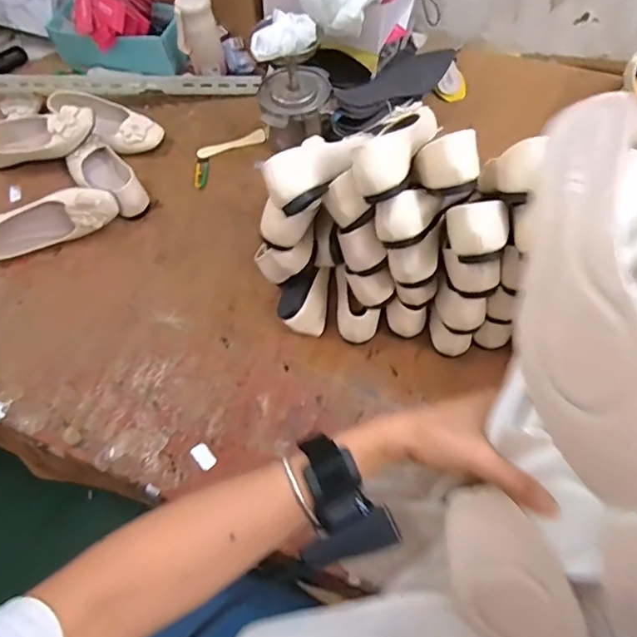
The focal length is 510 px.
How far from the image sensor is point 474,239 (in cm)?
58.8

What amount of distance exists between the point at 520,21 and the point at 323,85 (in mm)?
496

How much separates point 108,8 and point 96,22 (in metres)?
0.037

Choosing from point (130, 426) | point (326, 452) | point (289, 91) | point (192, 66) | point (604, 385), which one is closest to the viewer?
point (604, 385)

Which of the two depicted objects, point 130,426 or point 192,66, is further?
point 192,66

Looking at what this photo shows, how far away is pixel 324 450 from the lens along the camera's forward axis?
352mm

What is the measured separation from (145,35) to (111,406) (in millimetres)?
814

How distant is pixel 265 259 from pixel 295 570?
465mm

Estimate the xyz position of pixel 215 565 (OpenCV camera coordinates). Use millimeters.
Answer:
(-67, 161, 331)

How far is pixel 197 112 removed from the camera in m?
1.108

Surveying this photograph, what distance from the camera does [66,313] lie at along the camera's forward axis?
0.877m

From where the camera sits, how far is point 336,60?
3.612 feet

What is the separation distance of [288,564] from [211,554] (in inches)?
17.67

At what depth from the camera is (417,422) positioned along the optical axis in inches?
13.81

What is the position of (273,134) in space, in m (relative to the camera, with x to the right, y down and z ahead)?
(-0.090, -0.370, 1.032)

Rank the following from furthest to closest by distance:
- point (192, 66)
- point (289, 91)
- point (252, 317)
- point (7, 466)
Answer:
point (7, 466) → point (192, 66) → point (289, 91) → point (252, 317)

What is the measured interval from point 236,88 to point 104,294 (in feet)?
1.822

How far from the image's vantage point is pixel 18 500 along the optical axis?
1497 millimetres

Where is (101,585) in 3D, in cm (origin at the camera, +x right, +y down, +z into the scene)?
(-12.7, 15.7, 30.0)

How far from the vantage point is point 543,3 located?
1.050 meters

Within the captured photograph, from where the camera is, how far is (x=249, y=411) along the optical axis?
777mm

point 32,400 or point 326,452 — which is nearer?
point 326,452

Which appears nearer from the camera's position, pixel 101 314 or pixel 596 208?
pixel 596 208
